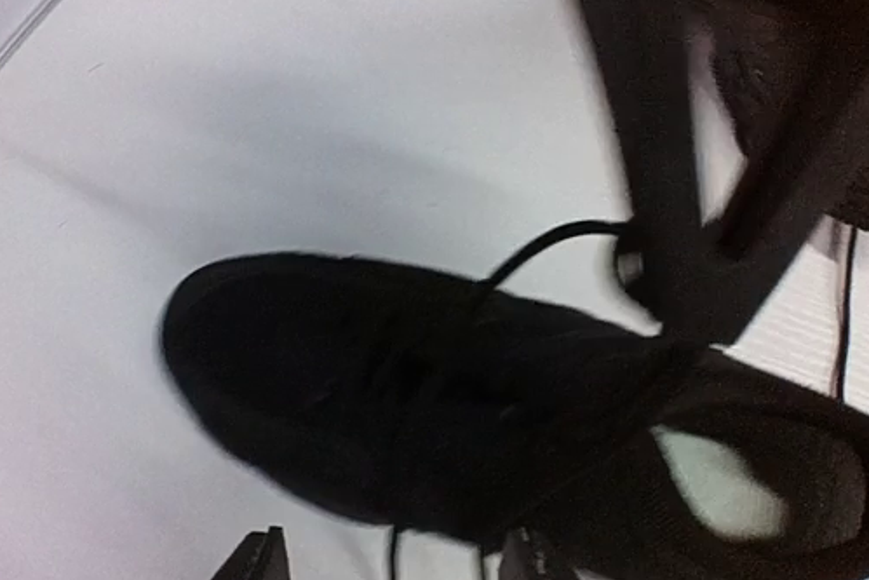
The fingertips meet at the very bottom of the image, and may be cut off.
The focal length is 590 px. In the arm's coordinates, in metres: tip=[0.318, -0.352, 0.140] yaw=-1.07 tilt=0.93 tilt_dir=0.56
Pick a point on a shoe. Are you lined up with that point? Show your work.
Shoe: at (406, 396)
Going straight down, the gripper lands at: (432, 546)
Gap right in the image ≈ -0.003 m
Gap up in the image ≈ 0.043 m
Image right, in the arm's axes = (cos(yaw), sin(yaw)) = (cos(-1.07), sin(-1.07)) = (0.480, -0.877)
Image up, in the arm's axes = (-sin(yaw), cos(yaw)) = (0.877, 0.480)
Move = gap right × image right + gap up × image up = -0.003 × (0.480, -0.877) + 0.043 × (0.877, 0.480) = (0.036, 0.023) m
New position = tip + move = (0.318, -0.352) + (0.036, 0.023) = (0.354, -0.329) m
Length of the move = √(0.036² + 0.023²) = 0.043 m
Lined up (within 0.02 m)? 0.043 ≥ 0.02, so no
